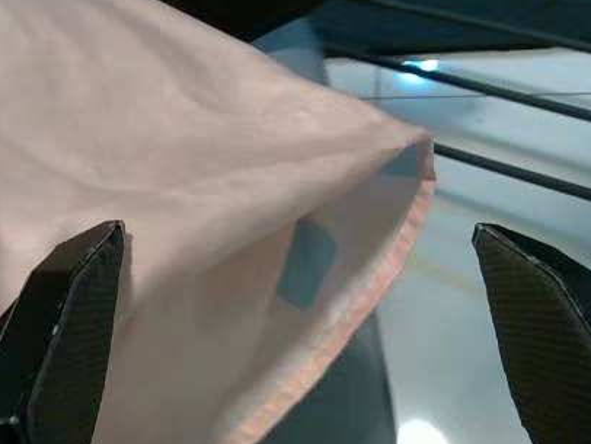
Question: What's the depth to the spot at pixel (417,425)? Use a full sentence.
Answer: The estimated depth of the spot at pixel (417,425) from the camera is 722 millimetres.

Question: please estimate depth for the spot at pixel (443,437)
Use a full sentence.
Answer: Relative to the camera, the spot at pixel (443,437) sits at a depth of 714 millimetres.

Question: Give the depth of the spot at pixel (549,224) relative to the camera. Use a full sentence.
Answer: The spot at pixel (549,224) lies at roughly 809 millimetres from the camera.

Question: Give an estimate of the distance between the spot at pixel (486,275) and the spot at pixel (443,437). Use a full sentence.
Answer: The distance of the spot at pixel (486,275) from the spot at pixel (443,437) is about 659 millimetres.

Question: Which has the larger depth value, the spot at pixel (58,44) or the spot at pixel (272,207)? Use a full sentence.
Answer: As for the spot at pixel (58,44) and the spot at pixel (272,207), the farther away is the spot at pixel (58,44).

